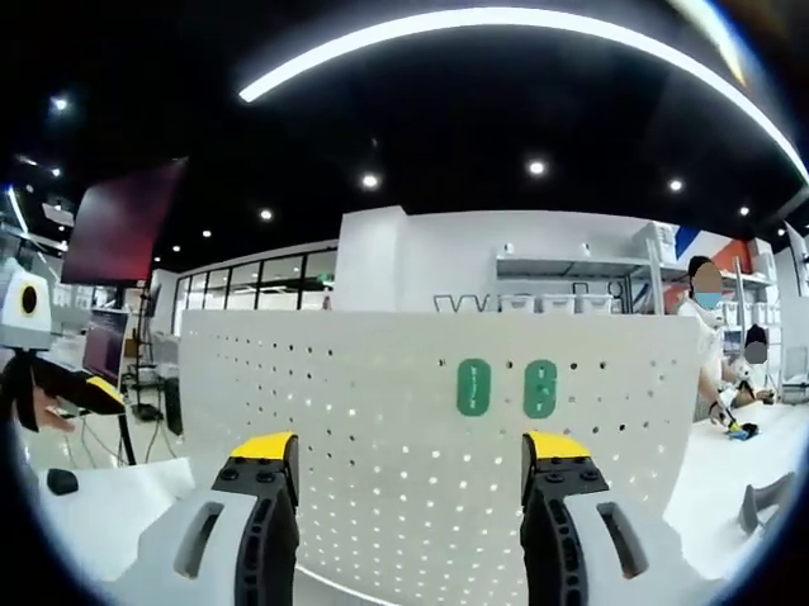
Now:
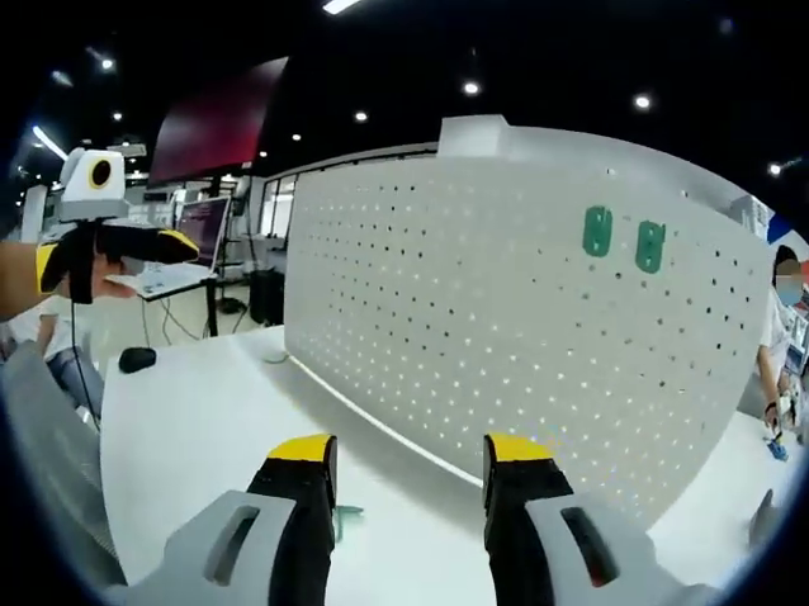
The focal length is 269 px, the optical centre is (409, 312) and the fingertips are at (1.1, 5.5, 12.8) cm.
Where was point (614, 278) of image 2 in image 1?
[498, 435]
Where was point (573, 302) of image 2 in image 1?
[452, 466]
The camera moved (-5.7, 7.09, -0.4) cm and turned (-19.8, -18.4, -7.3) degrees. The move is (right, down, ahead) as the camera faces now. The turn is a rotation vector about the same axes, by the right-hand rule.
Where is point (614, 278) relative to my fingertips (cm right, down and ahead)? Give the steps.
Match in image 1: (498, 435)
Lens distortion: too large to triangulate
Depth by eye ~ 17.8 cm
Right of the camera ~ 17.3 cm
Down from the camera ~ -2.9 cm
Offset = (right, down, depth) - fingertips = (17.3, -2.9, 17.8) - (1.1, 5.5, 12.8) = (16.2, -8.4, 5.0) cm
Between the fingers? no
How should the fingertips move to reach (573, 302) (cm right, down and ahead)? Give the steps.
Match in image 1: (452, 466)
Lens distortion: too large to triangulate
Depth by eye ~ 20.4 cm
Right of the camera ~ 14.4 cm
Down from the camera ~ -0.9 cm
Offset = (right, down, depth) - fingertips = (14.4, -0.9, 20.4) - (1.1, 5.5, 12.8) = (13.3, -6.4, 7.6) cm
Between the fingers? no
